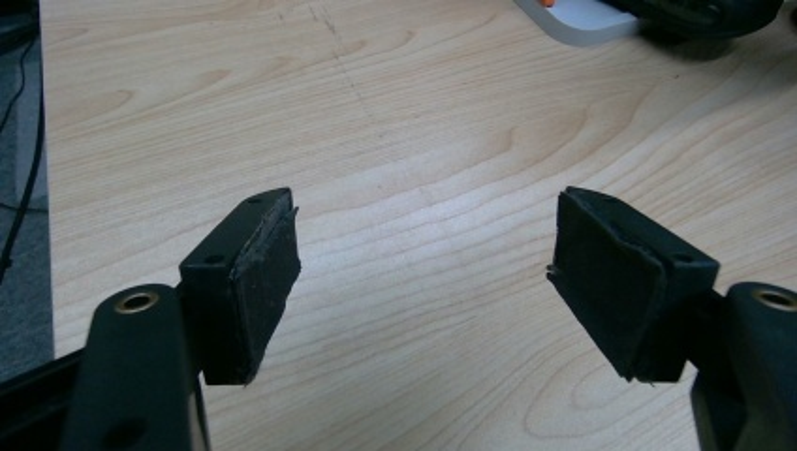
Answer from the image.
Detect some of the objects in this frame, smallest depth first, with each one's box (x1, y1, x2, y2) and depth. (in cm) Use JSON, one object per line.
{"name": "black object", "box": [0, 188, 301, 449], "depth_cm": 6.3}
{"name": "black object", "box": [549, 188, 797, 451], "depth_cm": 8.7}
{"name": "white plastic tray", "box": [515, 0, 639, 47], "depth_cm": 26.6}
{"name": "black cable", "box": [0, 88, 45, 286], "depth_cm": 87.5}

